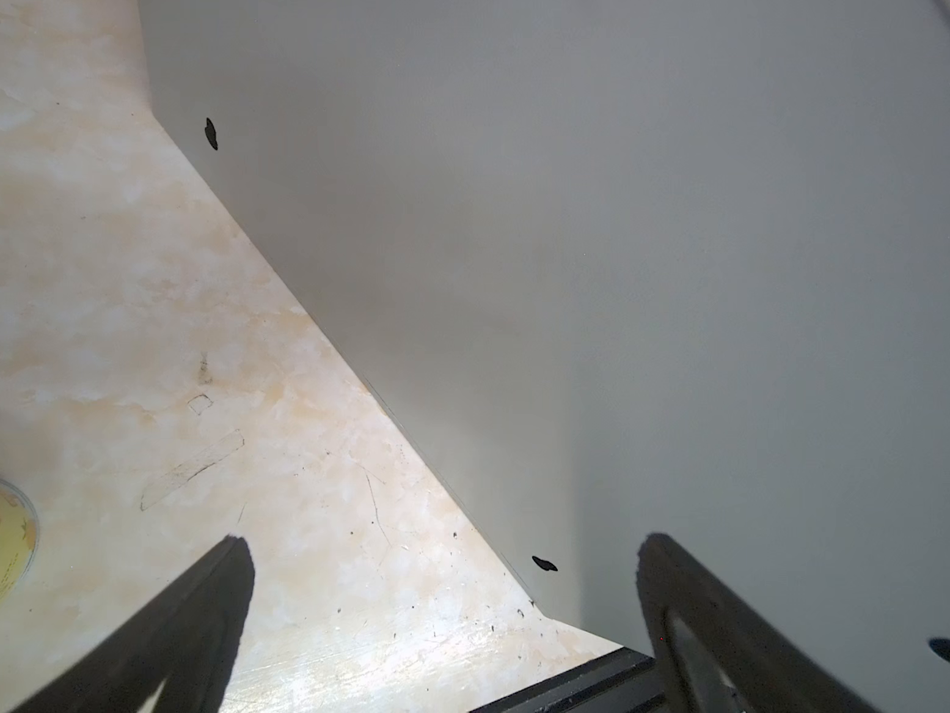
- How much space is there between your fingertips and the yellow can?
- Something like 255 mm.
